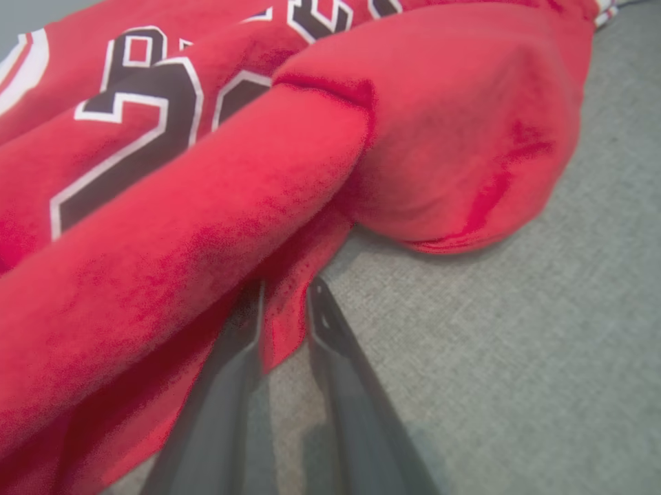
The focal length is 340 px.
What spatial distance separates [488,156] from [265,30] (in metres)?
0.08

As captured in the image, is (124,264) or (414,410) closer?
(124,264)

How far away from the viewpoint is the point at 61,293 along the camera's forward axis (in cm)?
5.5

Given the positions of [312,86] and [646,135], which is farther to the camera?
[646,135]

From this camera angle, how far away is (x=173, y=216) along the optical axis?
62 millimetres

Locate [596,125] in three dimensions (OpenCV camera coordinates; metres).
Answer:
(0.098, -0.045, 0.134)

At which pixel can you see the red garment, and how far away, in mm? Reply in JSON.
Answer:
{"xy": [160, 227], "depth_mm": 61}

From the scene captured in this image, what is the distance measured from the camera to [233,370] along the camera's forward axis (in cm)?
6.7

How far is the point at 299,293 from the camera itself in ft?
0.31

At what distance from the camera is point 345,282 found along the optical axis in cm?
10.3

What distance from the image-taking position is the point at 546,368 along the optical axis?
9.6 centimetres

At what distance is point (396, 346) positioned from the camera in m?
0.10

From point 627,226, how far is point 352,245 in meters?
0.09

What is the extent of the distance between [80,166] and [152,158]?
0.80 inches

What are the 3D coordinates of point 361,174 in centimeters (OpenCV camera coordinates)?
(0.7, -1.7, 8.3)

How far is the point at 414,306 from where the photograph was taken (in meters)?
0.10

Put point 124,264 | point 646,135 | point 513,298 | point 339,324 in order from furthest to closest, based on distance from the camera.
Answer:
1. point 646,135
2. point 513,298
3. point 339,324
4. point 124,264
